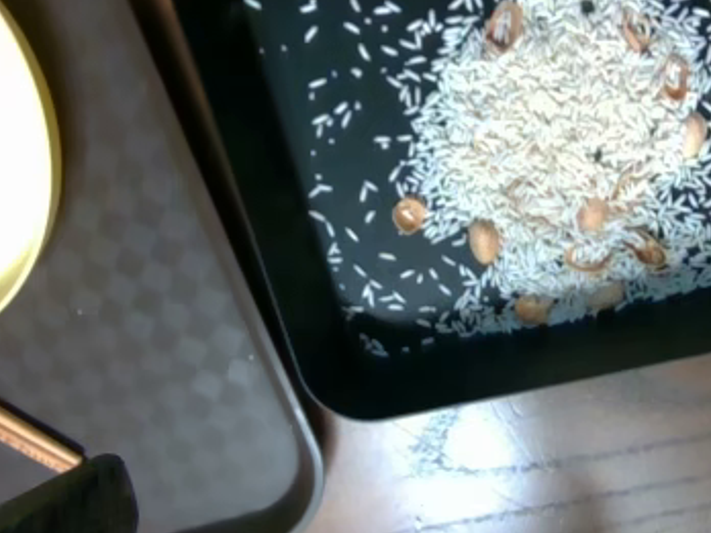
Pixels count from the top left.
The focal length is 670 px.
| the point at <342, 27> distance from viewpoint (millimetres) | 253 |
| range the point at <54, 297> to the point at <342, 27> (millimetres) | 173 |
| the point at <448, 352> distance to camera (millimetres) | 278 |
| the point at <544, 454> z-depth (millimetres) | 288 |
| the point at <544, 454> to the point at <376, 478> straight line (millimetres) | 78 |
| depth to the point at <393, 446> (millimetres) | 302 |
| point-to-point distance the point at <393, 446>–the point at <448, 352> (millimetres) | 56 |
